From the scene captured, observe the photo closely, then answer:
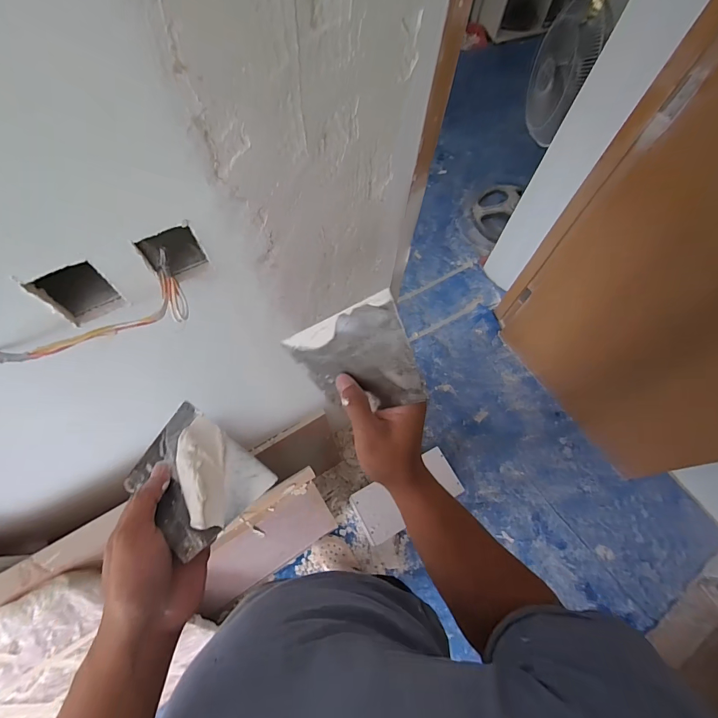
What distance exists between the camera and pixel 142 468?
35.5 cm

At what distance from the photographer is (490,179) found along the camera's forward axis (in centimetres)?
232.6

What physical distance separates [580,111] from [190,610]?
149.9 cm

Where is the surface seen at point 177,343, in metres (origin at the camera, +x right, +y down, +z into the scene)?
(-0.411, -0.036, 0.822)

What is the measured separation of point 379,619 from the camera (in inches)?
16.09

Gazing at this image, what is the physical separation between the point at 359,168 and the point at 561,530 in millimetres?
1589

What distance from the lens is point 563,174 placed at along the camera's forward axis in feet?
3.941

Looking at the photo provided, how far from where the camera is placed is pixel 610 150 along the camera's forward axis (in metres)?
1.004

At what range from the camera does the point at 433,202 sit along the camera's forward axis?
2043 mm

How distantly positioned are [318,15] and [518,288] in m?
1.451

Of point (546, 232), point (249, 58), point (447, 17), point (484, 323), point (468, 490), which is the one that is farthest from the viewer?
point (484, 323)

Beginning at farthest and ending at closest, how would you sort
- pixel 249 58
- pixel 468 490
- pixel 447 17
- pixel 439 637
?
pixel 468 490, pixel 439 637, pixel 447 17, pixel 249 58

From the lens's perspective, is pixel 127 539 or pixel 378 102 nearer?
pixel 127 539

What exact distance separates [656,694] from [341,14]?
515 mm

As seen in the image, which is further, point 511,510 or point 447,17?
point 511,510

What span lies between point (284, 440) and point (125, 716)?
821 mm

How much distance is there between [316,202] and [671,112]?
37.38 inches

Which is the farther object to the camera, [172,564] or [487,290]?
[487,290]

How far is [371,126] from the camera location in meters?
0.407

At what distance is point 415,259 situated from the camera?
1.968 meters

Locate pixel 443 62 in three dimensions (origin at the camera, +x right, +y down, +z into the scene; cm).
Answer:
(9.2, -32.1, 39.4)

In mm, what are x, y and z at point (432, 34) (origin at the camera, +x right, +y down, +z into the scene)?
(73, -323, 360)

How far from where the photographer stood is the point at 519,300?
1566mm
